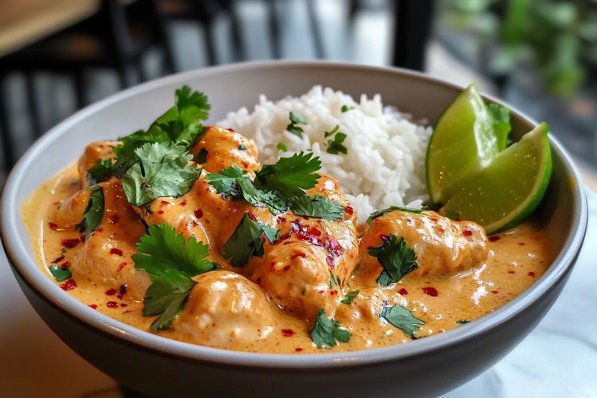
**Question:** Looking at the picture, what's the actual width of the cilantro leaf at (159,173)? Tell me briefly.
**Answer:** It's about 27 mm across.

**Question:** How wide is the fresh cilantro sprig at (169,271), for grasping purposes? Tell me briefly.
**Answer:** Maybe 32 mm.

**Question:** Please work out how wide the green lime wedge at (462,144) is. Tell me briefly.
**Answer:** Just about 27 mm.

**Question:** In this picture, how far from the camera is the white rice? Tell me briefly.
**Answer:** About 400 mm from the camera.

**Question:** How long does the chicken chunk at (427,241) measure from end to end? Tell me briefly.
**Answer:** Around 44 mm, longest side.

**Question:** I need to know which of the green lime wedge at (462,144) and the fresh cilantro sprig at (169,271) is farther from the camera. Tell me briefly.
**Answer:** My answer is the green lime wedge.

